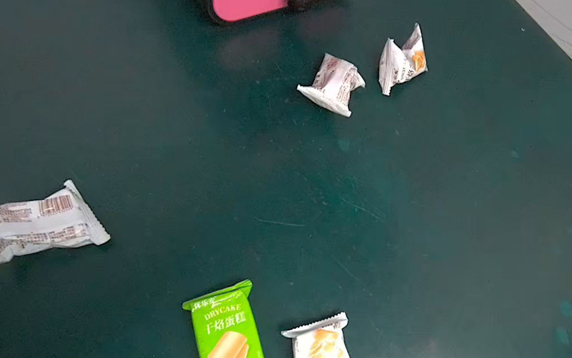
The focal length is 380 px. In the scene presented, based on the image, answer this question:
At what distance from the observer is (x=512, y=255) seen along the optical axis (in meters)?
0.354

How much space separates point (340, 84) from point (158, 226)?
209mm

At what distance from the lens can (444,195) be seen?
14.82 inches

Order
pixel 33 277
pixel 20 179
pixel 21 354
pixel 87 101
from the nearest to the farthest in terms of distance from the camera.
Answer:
pixel 21 354, pixel 33 277, pixel 20 179, pixel 87 101

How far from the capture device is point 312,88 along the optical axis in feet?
1.260

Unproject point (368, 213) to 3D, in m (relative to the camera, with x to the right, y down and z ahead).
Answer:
(0.081, 0.031, 0.358)

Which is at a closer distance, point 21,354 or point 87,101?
point 21,354

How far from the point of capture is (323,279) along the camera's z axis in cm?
32.7

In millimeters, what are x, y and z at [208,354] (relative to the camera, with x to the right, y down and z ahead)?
(-55, 122, 284)

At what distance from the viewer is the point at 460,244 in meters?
0.354

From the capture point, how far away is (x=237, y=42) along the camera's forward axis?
1.401ft

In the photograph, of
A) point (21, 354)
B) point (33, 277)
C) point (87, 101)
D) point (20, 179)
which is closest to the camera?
point (21, 354)

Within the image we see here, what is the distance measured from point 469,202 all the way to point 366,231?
0.122 m

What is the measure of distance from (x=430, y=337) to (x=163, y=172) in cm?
27.0

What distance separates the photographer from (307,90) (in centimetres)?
38.3

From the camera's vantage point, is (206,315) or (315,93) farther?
(315,93)

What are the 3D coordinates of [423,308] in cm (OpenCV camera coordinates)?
(12.6, 11.0, 32.4)

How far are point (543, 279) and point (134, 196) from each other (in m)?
0.396

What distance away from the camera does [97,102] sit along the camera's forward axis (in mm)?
377

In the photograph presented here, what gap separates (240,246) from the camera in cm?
33.3

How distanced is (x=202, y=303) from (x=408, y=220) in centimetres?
19.9

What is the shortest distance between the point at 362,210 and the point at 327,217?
3.6cm

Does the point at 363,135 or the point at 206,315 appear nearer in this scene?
the point at 206,315
